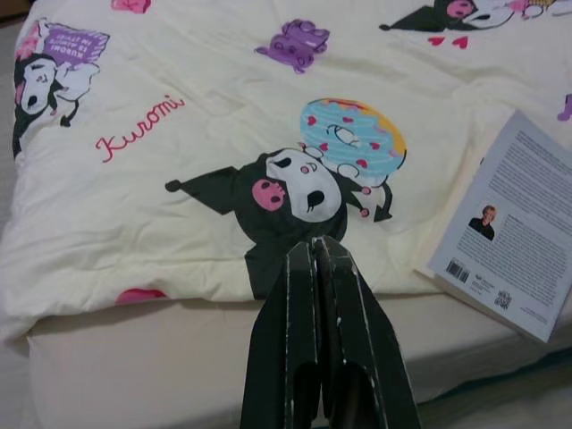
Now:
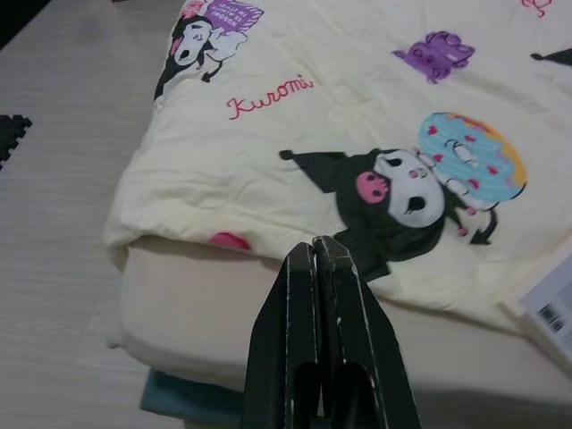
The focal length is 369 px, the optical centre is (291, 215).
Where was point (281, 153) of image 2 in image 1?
[167, 185]
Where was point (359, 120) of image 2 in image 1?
[239, 128]
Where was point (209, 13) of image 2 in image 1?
[48, 49]
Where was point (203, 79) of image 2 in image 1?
[62, 124]
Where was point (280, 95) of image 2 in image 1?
[151, 122]
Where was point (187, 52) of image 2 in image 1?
[34, 97]
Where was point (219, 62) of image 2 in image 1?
[74, 101]
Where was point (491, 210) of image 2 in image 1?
[383, 184]
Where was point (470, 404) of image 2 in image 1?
[415, 370]
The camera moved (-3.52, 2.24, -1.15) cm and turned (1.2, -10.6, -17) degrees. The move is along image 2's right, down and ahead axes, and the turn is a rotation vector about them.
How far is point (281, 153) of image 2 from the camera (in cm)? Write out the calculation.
In image 1: (167, 185)
Lens distortion: small
Corrected for the turn = (167, 185) rotated by (-1.2, 10.6, 17) degrees = (251, 170)
Disparity in x = 251 − 281 = -30 px
Pixels from centre = 251 − 291 = -40 px
Depth = (focal length × move right − pixels from centre × move ahead) ÷ disparity = (369 × (-3.52) − (-40) × (-1.15)) ÷ (-30) = (-1298.88 − 46) ÷ (-30) = -1344.88 ÷ (-30) = 44.8 cm
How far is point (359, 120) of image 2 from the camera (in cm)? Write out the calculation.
In image 1: (239, 128)
Lens distortion: small
Corrected for the turn = (239, 128) rotated by (-1.2, 10.6, 17) degrees = (333, 135)
Disparity in x = 333 − 359 = -26 px
Pixels from centre = 333 − 291 = 42 px
Depth = (focal length × move right − pixels from centre × move ahead) ÷ disparity = (369 × (-3.52) − 42 × (-1.15)) ÷ (-26) = (-1298.88 − (-48.3)) ÷ (-26) = -1250.58 ÷ (-26) = 48.1 cm
